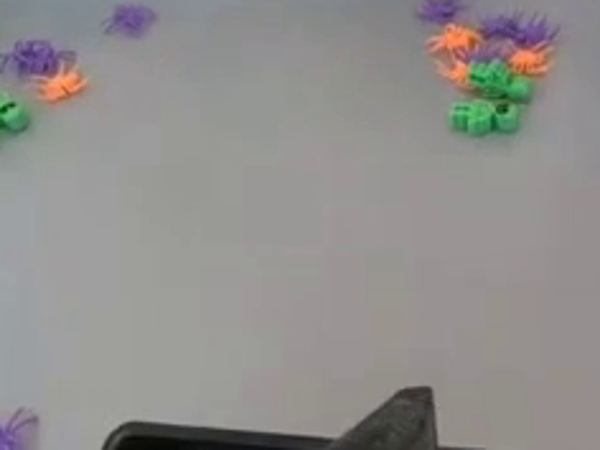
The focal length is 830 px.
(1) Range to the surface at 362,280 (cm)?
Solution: About 36.2 cm.
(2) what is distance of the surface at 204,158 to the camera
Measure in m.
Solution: Roughly 0.443 m from the viewpoint.
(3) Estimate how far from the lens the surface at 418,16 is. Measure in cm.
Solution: About 49.7 cm.
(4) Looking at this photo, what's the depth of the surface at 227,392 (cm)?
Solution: 33.6 cm from the camera.
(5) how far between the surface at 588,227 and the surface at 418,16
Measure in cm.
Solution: Roughly 19.8 cm in a straight line.
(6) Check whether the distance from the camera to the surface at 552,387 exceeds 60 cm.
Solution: no
